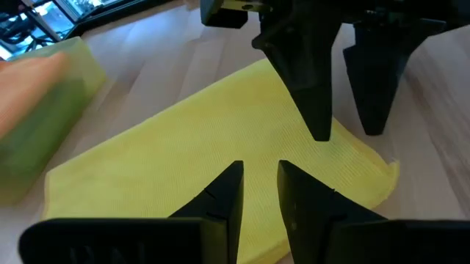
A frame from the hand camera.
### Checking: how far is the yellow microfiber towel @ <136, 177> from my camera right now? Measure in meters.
About 0.228 meters

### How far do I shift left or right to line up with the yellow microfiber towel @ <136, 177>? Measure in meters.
Left: 0.108 meters

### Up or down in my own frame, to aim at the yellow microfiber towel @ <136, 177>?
Down

